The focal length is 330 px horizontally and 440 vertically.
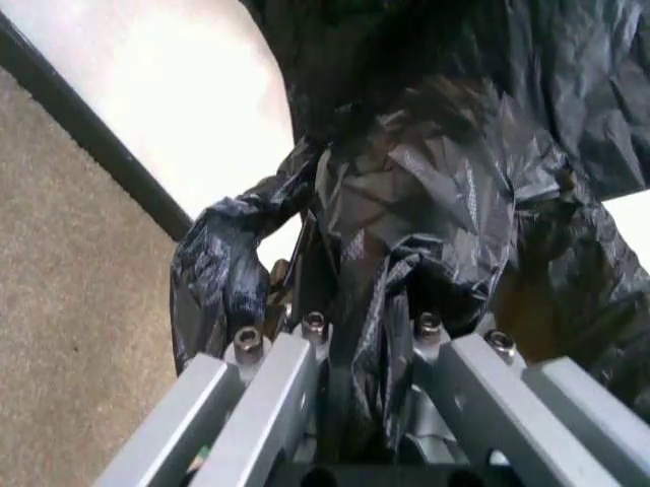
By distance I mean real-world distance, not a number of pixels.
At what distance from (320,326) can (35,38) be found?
0.451 meters

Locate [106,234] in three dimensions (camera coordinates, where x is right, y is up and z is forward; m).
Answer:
(-0.300, 0.013, 0.452)

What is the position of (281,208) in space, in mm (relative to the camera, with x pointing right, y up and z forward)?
(-17, 12, 136)

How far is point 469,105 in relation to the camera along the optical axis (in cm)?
12.6

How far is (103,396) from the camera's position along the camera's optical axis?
1.364 ft

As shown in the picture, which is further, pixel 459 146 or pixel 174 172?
pixel 174 172

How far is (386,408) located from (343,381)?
0.042 feet

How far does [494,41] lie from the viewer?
0.256 m

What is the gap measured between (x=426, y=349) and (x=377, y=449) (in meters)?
0.024

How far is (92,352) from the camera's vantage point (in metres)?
0.415

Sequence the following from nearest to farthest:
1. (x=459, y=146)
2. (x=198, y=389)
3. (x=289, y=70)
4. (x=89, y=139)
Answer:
(x=198, y=389), (x=459, y=146), (x=289, y=70), (x=89, y=139)

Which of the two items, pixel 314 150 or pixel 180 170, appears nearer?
pixel 314 150

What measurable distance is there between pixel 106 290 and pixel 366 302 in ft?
1.521

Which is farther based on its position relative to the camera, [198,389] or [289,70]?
[289,70]

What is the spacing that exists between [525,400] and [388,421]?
1.35 inches

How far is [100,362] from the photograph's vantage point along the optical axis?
420 millimetres

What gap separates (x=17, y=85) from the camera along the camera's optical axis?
38.8 cm

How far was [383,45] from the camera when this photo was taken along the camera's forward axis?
0.295 m

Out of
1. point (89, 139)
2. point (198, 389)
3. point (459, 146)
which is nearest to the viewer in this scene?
point (198, 389)

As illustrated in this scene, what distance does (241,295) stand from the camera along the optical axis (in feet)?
0.417

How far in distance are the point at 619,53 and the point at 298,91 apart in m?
0.267

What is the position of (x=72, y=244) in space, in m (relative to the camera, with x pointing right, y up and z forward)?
(-0.318, 0.003, 0.415)

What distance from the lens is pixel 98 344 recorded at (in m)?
0.422
